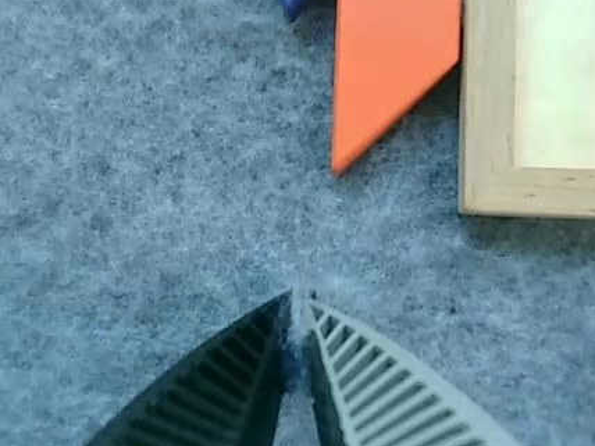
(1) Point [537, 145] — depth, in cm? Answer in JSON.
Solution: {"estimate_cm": 12.4}
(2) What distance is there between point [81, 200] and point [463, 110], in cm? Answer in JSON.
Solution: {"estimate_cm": 8.2}
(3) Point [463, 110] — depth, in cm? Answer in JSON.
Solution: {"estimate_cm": 12.0}
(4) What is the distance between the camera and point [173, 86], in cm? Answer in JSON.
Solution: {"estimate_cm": 13.6}
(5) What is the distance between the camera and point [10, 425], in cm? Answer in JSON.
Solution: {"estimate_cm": 13.6}
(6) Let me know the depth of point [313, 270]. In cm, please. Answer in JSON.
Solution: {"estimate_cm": 13.1}
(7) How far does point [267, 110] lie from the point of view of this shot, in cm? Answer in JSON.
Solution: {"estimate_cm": 13.4}
